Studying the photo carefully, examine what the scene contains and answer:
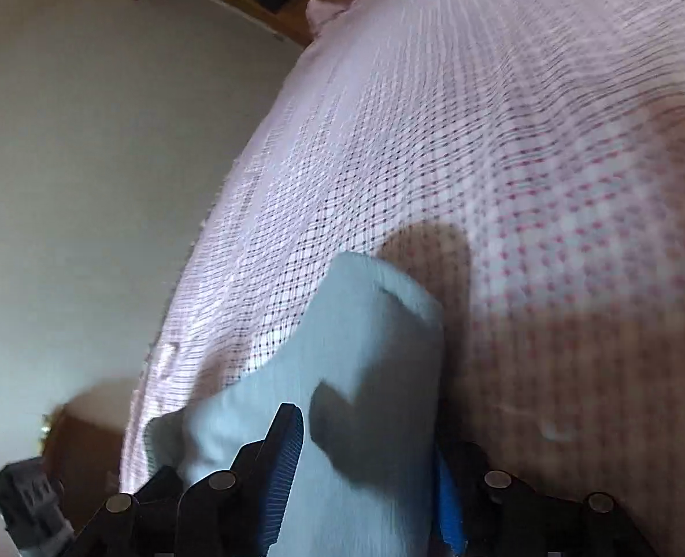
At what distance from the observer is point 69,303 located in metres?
1.274

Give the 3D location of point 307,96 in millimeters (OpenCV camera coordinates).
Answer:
(-55, -275, 485)

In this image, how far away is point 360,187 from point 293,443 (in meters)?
0.124

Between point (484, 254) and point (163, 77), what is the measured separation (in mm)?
2518

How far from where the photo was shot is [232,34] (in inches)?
90.69

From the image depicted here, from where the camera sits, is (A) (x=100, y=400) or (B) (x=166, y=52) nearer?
(A) (x=100, y=400)

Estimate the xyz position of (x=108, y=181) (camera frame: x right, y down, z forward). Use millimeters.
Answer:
(-1212, -537, 1519)

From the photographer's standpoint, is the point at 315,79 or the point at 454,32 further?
the point at 315,79

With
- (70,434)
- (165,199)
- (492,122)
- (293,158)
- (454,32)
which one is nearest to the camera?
(492,122)

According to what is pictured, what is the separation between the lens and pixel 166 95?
1.840 metres

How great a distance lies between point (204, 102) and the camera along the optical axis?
6.573ft

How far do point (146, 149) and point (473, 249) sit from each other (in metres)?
2.090

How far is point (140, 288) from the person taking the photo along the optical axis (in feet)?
4.966

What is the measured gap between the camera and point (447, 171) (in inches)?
4.79

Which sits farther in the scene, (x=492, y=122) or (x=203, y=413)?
(x=203, y=413)

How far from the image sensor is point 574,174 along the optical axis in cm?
7.5

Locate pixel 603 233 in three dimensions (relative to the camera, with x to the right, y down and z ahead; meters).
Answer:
(0.057, -0.012, 0.063)

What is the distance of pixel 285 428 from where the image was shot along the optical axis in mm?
97

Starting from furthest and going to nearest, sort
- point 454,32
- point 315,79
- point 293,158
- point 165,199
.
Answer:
point 165,199
point 315,79
point 293,158
point 454,32

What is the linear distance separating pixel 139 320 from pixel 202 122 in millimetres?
1258

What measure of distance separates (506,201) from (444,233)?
0.077ft

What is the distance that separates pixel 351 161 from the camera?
0.202 meters

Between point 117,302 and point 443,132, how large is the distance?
1.698 meters
